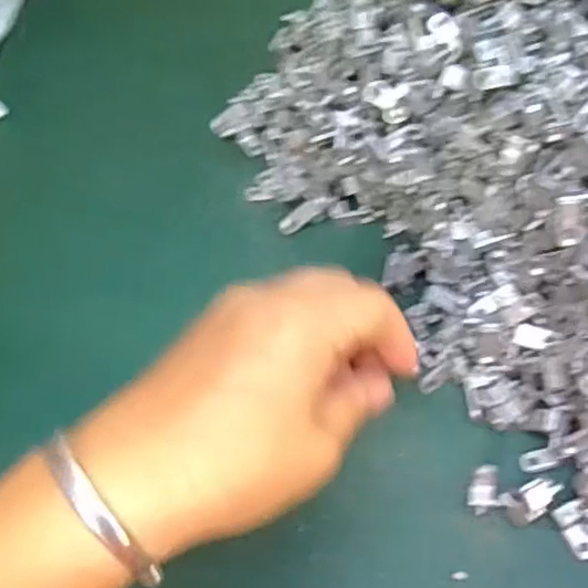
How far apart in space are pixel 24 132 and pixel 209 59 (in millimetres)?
125

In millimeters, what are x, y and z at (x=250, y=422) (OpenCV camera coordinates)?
(-11, 39, 214)

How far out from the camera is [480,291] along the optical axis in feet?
1.086

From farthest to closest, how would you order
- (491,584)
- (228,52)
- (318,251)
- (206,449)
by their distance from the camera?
(228,52) → (318,251) → (491,584) → (206,449)

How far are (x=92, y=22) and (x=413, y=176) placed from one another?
29.6cm

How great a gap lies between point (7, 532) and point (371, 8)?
289mm

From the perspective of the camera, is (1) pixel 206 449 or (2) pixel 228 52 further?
(2) pixel 228 52

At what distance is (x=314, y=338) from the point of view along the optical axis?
22.5 cm

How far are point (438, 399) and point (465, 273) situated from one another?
0.065 meters

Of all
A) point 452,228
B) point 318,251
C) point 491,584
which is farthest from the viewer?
point 318,251

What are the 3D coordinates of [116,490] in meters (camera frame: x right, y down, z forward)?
(-0.046, 0.054, 0.204)

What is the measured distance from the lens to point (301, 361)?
222mm

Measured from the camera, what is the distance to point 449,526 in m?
0.293

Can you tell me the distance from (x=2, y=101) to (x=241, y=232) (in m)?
0.191

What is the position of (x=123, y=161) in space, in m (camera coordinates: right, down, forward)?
(-0.096, -0.079, 0.451)

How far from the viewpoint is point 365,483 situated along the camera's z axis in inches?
12.24

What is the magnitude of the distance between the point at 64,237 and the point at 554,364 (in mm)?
276

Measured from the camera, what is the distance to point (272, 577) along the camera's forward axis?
30.4cm

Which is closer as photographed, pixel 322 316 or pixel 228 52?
pixel 322 316

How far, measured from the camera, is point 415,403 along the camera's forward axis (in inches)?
12.79

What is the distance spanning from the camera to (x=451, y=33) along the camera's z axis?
0.339m

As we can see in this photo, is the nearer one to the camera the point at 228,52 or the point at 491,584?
the point at 491,584

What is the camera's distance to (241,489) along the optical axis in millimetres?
212
